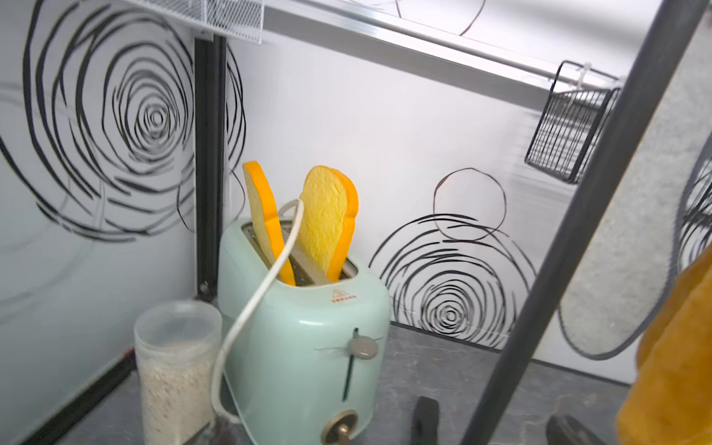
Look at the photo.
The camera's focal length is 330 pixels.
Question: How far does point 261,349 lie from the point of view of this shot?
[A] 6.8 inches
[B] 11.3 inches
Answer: [B] 11.3 inches

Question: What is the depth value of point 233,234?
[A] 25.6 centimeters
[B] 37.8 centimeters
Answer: [B] 37.8 centimeters

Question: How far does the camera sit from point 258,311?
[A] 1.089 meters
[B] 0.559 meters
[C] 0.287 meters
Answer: [C] 0.287 meters

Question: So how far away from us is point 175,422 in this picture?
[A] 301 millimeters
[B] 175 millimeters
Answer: [A] 301 millimeters

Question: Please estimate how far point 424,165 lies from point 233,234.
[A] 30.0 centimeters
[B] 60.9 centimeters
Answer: [A] 30.0 centimeters

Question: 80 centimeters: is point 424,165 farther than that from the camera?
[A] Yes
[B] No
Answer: [B] No

